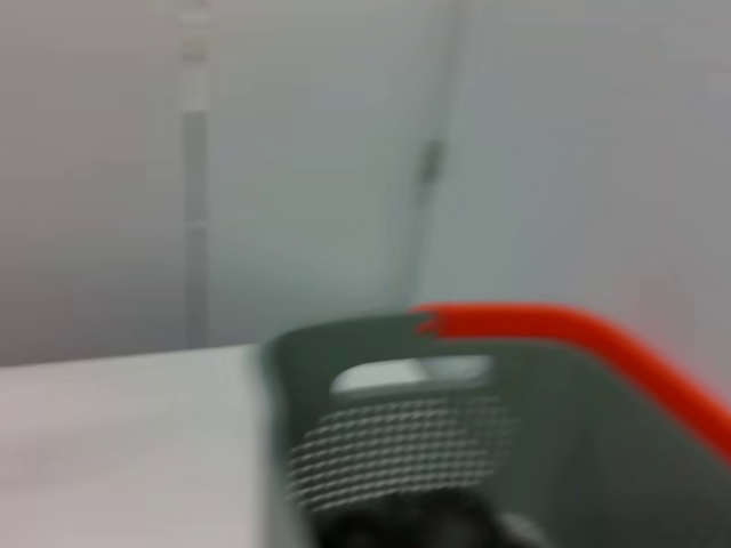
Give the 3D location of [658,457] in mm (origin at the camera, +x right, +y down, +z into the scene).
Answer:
(172, 108, 420)

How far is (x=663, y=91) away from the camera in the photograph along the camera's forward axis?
0.446 metres

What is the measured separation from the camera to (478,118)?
0.637 metres

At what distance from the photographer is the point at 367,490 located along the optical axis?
49.1 cm

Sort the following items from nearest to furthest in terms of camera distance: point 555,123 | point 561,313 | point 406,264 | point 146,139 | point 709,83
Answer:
point 709,83
point 561,313
point 555,123
point 146,139
point 406,264

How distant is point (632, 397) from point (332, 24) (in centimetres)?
42.5

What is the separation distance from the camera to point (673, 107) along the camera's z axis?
0.440 meters

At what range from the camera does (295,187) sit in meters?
0.721

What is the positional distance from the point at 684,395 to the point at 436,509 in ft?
0.602

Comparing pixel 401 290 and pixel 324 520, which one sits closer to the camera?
pixel 324 520

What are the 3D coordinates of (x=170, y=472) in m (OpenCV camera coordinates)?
(-0.156, 0.151, 0.539)

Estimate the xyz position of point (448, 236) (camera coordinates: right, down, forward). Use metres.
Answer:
(0.077, -0.042, 0.703)

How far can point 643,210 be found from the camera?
18.44 inches

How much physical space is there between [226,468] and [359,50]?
0.401 metres

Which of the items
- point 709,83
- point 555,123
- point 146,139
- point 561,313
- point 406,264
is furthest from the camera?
point 406,264

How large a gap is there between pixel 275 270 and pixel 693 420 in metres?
0.478

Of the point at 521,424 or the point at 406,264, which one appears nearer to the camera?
the point at 521,424

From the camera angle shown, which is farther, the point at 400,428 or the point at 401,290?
the point at 401,290

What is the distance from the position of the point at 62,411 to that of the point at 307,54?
38.4 cm

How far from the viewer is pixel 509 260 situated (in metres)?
0.610

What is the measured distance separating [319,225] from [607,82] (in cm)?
35.4

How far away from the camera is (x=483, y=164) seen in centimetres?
63.5

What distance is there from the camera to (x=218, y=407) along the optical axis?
0.611 meters
